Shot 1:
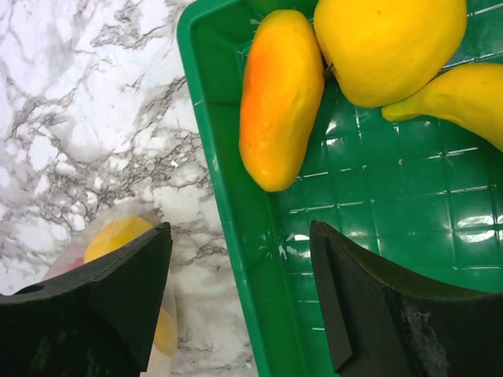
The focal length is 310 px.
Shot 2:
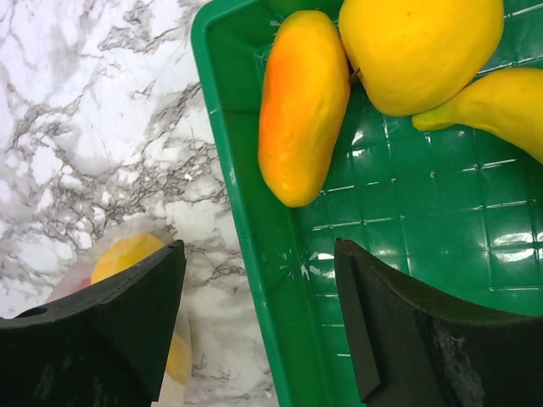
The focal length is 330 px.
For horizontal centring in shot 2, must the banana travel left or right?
left

